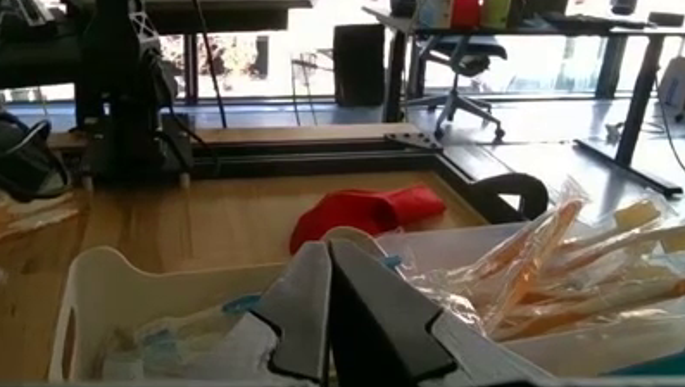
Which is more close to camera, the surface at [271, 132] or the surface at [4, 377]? the surface at [4, 377]
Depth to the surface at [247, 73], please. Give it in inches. 136.0 in
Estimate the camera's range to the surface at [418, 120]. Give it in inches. 140.1 in
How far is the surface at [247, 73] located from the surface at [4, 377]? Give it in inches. 128.3 in
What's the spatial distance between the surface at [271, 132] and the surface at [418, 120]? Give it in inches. 112.5 in
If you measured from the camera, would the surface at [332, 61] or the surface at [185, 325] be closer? the surface at [185, 325]
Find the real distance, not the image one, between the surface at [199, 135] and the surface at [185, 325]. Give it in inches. 16.7 in
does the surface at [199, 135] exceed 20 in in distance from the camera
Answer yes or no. yes
